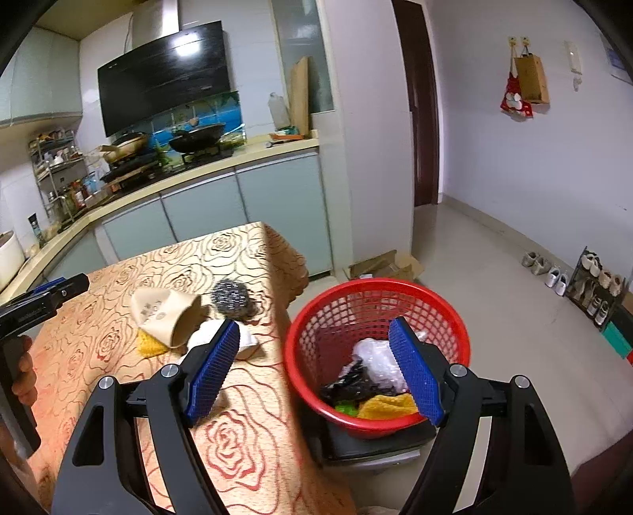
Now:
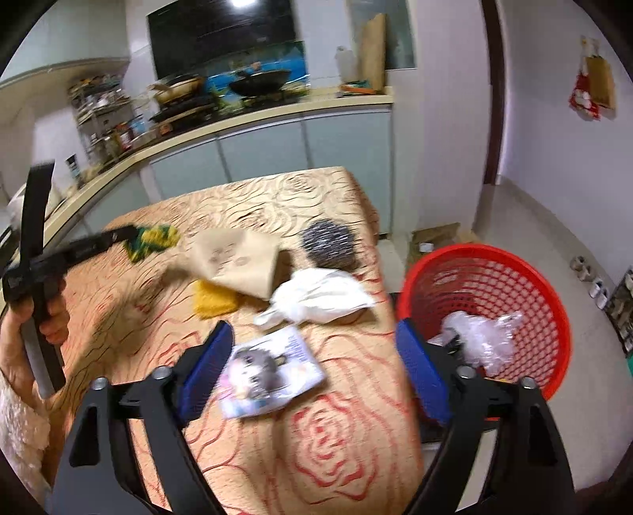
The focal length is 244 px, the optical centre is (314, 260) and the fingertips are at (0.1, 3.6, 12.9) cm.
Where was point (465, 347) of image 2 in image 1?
[369, 370]
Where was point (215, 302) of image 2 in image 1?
[151, 345]
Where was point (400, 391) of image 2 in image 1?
[281, 408]
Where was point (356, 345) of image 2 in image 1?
[248, 375]
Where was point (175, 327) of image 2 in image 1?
[128, 370]
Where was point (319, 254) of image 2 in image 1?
[222, 307]
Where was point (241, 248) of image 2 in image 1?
[164, 305]
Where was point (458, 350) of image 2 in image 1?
[361, 373]
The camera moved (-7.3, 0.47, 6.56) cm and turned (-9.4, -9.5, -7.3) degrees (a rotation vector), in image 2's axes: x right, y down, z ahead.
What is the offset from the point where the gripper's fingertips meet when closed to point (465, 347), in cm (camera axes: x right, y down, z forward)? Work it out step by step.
Same point in image 1: (369, 370)
Lens distortion: too large to triangulate
Estimated depth ≈ 23.5 cm
Right of the camera ≈ 17.8 cm
Down from the camera ≈ 10.3 cm
Offset = (right, down, depth) - fingertips = (17.8, 10.3, 23.5) - (0.1, 3.6, 12.9) = (17.7, 6.7, 10.6) cm
Between the fingers? no
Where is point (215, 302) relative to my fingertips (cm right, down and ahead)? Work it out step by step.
Same point in image 1: (151, 345)
Lens distortion: too large to triangulate
Estimated depth ≈ 22.1 cm
Right of the camera ≈ -9.7 cm
Down from the camera ≈ 4.1 cm
Offset = (right, down, depth) - fingertips = (-9.7, 4.1, 22.1) - (0.1, 3.6, 12.9) = (-9.8, 0.5, 9.2) cm
Between the fingers? no
